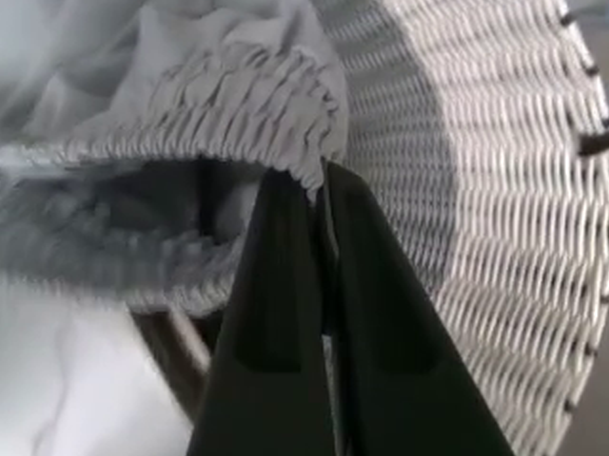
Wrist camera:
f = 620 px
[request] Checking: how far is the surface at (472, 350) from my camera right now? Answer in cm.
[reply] That's 49.7 cm.
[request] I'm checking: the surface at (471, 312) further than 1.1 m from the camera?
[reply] no
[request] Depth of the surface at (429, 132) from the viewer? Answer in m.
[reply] 0.523 m from the camera.
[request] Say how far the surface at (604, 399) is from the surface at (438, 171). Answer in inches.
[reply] 21.7 in or so.
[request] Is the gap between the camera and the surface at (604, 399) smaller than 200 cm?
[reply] yes
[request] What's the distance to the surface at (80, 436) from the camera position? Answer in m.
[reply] The camera is 0.693 m from the surface at (80, 436).
